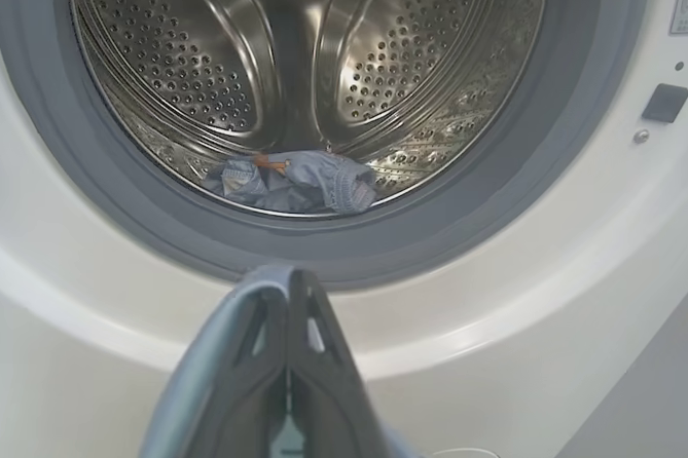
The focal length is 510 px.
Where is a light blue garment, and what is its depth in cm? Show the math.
Pixel: (326, 183)
Endpoints: (203, 180), (373, 183)
Apparent span = sqrt((373 - 203)^2 + (183 - 180)^2) = 170 px
Real span: about 14.4 cm
Depth = focal length * real span / apparent span = 510 * 14.4 / 170 = 43.2 cm
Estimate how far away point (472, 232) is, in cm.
33.9
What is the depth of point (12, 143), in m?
0.28
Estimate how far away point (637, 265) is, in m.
0.34
